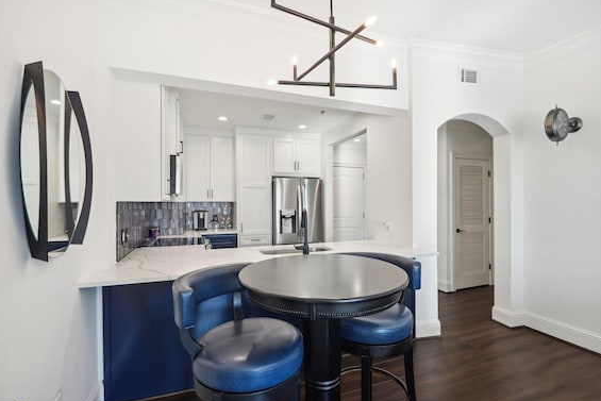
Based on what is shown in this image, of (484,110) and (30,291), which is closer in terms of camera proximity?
(30,291)

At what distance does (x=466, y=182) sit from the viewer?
441 centimetres

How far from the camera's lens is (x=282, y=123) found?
15.2ft

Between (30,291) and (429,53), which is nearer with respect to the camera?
(30,291)

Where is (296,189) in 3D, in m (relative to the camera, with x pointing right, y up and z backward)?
(-0.07, 0.19, -5.05)

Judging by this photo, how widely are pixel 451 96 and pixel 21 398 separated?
3.61 metres

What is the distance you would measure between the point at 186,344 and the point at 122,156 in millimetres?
1478

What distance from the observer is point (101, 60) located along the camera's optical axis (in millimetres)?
1912

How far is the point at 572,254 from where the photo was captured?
9.14 ft

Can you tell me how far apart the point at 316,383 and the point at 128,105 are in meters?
2.13

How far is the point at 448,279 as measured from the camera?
429 cm

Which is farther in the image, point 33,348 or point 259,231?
point 259,231

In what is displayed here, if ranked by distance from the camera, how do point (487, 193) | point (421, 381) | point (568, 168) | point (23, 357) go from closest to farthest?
point (23, 357), point (421, 381), point (568, 168), point (487, 193)

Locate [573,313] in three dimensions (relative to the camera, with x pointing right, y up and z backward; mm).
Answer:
(2557, -1052, -2764)

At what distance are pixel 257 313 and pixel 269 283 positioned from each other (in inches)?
41.9

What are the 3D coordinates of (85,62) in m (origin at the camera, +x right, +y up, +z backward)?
(-1.24, 0.80, -1.71)

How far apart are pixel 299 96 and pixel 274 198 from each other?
2.64 meters

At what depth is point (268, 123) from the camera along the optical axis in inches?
184

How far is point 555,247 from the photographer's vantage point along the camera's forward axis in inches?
115

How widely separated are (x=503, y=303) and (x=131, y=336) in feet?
11.6

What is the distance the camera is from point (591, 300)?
8.66ft

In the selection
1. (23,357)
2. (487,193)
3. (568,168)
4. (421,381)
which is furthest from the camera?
(487,193)

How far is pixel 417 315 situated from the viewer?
9.34 feet
